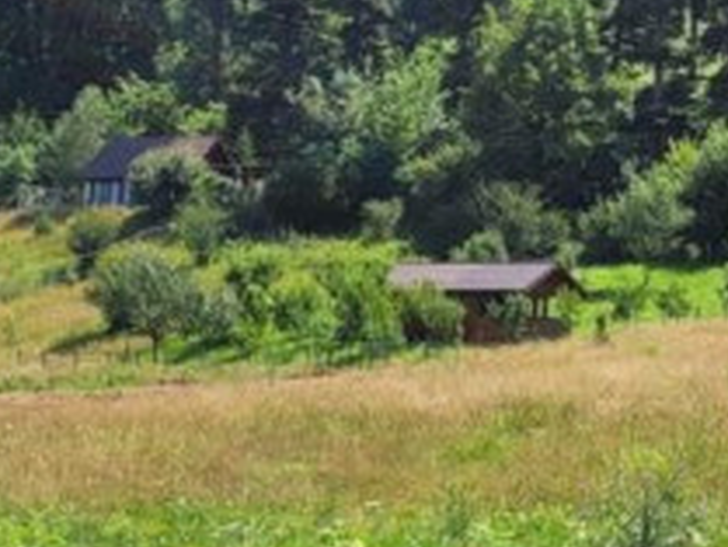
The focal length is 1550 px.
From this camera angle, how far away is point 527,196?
65.0 m

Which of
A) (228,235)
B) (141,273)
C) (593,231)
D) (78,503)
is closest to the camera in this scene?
(78,503)

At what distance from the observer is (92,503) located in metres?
18.9

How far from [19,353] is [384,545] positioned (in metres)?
39.9

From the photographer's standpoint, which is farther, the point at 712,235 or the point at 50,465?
the point at 712,235

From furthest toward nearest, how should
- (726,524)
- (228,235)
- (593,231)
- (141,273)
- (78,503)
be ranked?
(228,235), (593,231), (141,273), (78,503), (726,524)

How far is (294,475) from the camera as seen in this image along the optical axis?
769 inches

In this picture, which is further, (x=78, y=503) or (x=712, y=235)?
(x=712, y=235)

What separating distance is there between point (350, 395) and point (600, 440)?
888cm

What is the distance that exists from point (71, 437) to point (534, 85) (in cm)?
4717

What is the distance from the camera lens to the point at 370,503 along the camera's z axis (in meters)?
17.4

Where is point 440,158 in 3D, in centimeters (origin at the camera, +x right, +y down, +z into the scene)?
(359, -527, 7170)

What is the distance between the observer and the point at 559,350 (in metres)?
37.3

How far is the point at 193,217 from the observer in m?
71.4

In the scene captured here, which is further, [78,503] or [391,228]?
[391,228]

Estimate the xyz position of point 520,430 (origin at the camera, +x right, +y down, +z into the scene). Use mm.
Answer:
(2212, 2191, 21838)

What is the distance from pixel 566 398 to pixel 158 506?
770 cm

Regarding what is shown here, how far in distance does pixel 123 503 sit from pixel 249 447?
12.0 feet

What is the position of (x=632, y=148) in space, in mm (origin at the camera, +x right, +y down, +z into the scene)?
(12249, -5717, 70235)

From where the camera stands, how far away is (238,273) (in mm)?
56415

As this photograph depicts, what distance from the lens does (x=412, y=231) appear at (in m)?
70.6

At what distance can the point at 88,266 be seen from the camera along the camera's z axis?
7140cm

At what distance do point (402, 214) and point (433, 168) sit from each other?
258 cm
